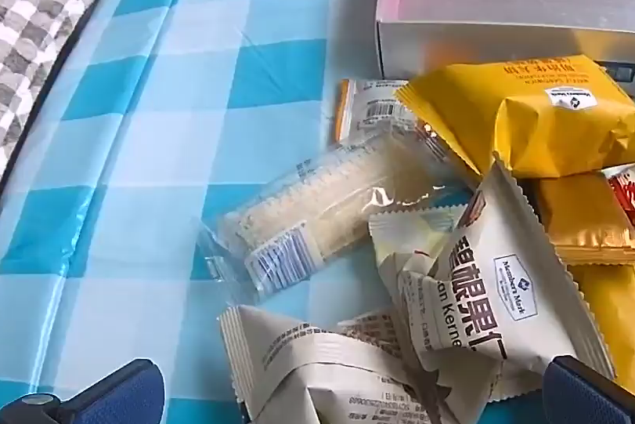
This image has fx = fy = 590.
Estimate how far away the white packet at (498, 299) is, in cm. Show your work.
Physical span ~ 5.2 cm
Edge pixels: (414, 348), (563, 263)
Span in the image = sqrt((563 - 414)**2 + (348 - 263)**2) = 172 px
Depth = focal length * physical span / span in the image = 590 * 5.2 / 172 = 17.8 cm
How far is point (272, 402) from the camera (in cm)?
17.5
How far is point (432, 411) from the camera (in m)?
0.194
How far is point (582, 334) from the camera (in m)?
0.163
